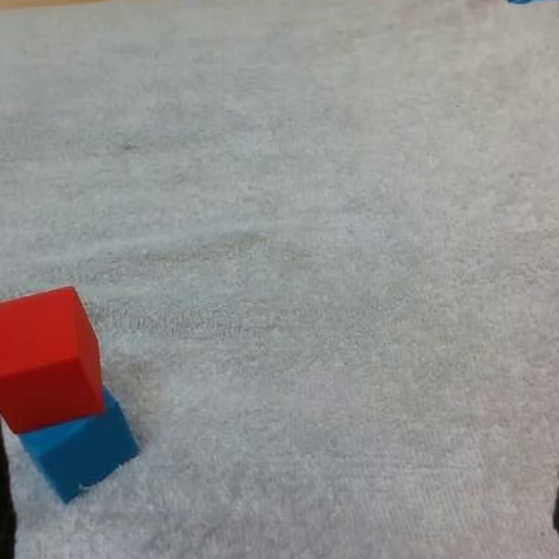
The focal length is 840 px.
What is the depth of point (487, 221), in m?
0.443
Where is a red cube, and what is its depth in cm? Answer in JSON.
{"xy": [39, 349], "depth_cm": 32.2}
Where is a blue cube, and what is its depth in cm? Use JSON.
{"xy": [77, 454], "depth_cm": 34.6}
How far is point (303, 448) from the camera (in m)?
0.361
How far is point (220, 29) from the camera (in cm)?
60.6
